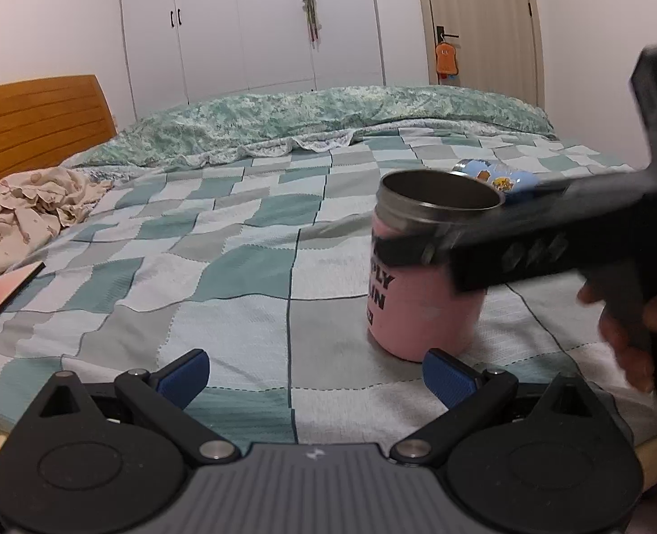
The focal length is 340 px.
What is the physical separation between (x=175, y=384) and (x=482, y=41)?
255.2 centimetres

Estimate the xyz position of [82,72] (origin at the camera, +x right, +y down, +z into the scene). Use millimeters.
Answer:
(-1425, -1152, 1323)

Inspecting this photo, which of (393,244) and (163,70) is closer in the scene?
(393,244)

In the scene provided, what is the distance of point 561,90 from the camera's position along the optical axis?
5.630 feet

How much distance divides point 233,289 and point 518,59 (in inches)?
101.30

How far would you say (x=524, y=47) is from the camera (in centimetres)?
173.5

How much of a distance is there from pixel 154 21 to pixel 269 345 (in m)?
2.512

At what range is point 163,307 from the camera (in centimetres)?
30.0

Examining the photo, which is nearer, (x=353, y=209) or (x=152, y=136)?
(x=353, y=209)

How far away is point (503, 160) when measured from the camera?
2.268 feet

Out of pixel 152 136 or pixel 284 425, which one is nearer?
pixel 284 425

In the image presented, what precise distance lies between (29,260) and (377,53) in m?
2.133

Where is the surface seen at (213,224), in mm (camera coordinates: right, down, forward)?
(-177, -66, 495)

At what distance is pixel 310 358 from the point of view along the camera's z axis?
0.761ft

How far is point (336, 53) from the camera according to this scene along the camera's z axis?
6.033 feet

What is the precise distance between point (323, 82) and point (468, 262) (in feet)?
7.110

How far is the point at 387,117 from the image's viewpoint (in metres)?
0.944

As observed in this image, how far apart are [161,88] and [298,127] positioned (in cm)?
162.6

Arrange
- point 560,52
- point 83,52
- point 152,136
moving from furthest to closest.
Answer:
1. point 560,52
2. point 83,52
3. point 152,136

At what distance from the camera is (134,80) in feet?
6.028

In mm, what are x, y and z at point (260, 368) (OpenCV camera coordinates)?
(-47, 70, 223)

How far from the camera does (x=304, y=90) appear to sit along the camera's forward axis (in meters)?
1.959

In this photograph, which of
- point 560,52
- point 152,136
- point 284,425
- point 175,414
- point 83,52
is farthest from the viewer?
point 560,52
